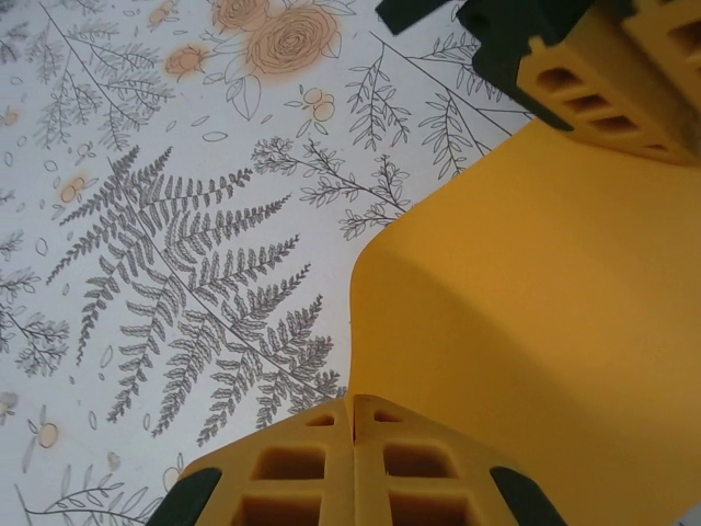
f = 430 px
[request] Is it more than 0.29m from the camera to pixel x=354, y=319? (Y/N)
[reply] N
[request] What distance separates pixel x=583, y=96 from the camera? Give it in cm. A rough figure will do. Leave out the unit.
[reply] 11
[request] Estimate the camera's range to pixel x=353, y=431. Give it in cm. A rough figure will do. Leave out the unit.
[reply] 8
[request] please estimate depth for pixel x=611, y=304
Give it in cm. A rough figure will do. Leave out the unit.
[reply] 11
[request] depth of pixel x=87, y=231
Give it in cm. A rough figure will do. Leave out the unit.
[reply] 19
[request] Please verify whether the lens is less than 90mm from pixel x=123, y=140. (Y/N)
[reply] N
